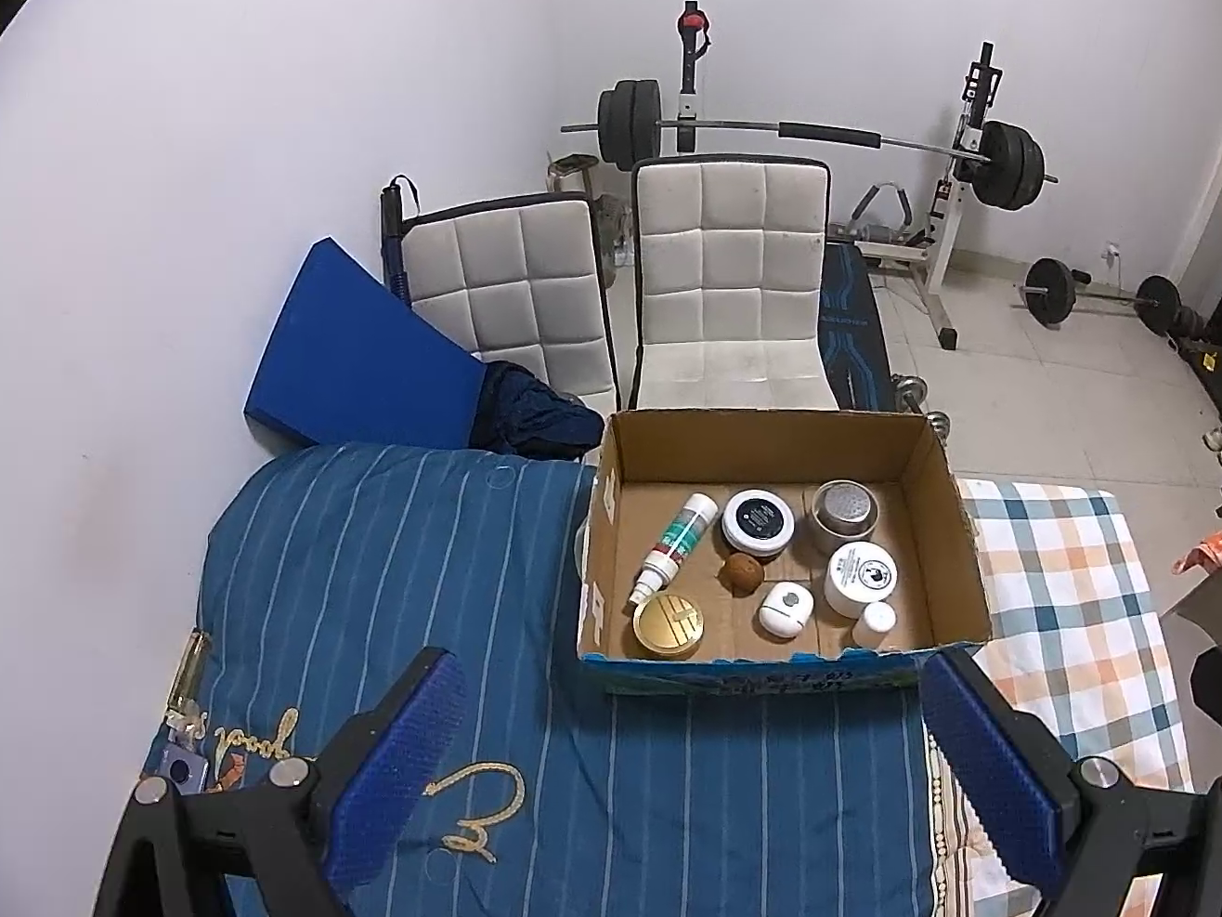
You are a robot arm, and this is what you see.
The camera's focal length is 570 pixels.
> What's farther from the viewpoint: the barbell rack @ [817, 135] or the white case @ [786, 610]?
barbell rack
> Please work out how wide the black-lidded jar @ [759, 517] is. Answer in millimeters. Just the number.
74
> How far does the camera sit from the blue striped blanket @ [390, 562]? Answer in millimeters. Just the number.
550
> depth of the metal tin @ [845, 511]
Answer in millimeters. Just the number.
544
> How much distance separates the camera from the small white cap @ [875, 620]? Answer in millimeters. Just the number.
489
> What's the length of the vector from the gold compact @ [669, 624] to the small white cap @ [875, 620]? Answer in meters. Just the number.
0.188
